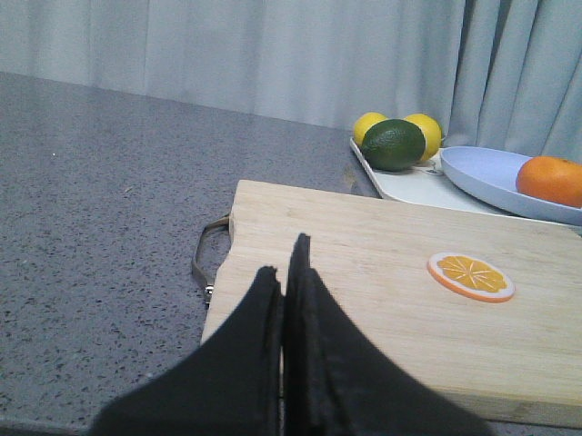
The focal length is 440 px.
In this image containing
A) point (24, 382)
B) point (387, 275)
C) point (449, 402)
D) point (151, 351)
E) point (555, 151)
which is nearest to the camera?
point (449, 402)

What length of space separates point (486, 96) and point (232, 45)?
43.8 centimetres

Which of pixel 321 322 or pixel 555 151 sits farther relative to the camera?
pixel 555 151

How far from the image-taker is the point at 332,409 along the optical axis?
6.3 cm

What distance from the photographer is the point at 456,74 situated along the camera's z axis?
2.445ft

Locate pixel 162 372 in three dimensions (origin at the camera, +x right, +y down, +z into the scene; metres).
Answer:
(-0.059, 0.079, 0.203)

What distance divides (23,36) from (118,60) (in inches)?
5.72

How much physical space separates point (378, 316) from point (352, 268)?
49 mm

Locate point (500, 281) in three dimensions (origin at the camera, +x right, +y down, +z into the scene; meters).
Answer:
(0.143, 0.057, 0.308)

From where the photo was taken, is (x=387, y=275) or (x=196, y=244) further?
(x=196, y=244)

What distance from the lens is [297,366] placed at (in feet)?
0.295

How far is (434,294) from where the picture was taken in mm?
284

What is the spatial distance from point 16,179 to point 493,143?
0.732 metres

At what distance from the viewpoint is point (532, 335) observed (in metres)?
0.261

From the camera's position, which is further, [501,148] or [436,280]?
[501,148]

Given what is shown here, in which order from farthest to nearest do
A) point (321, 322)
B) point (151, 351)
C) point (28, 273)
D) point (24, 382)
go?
1. point (28, 273)
2. point (151, 351)
3. point (24, 382)
4. point (321, 322)

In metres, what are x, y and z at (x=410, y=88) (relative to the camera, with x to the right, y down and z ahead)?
(0.202, -0.186, 0.761)

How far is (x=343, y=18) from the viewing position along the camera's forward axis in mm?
708

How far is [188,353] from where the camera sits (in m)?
0.218

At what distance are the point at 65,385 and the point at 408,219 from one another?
0.292 meters

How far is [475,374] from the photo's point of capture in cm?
22.2

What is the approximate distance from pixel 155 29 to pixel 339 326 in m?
0.713

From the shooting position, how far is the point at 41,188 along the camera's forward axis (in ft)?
1.203
